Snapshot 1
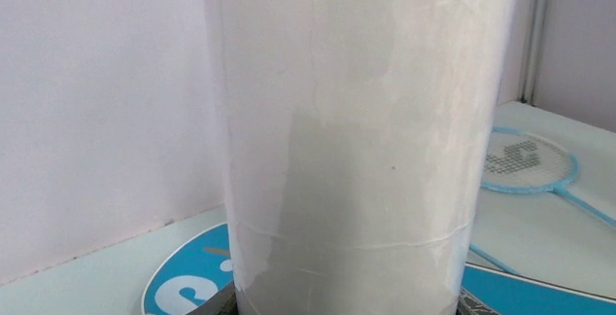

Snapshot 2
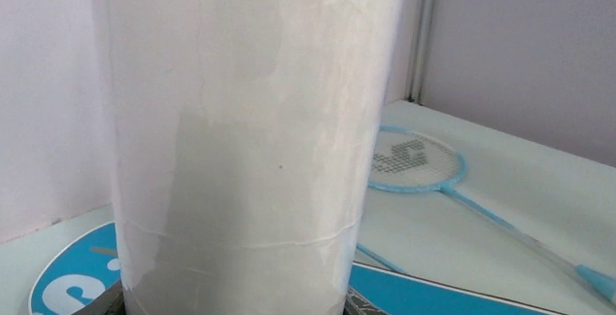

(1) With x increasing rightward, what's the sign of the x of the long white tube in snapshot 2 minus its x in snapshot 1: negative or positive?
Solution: negative
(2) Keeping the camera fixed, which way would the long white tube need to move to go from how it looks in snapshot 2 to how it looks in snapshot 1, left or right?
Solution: right
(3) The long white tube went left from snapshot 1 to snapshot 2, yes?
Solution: yes
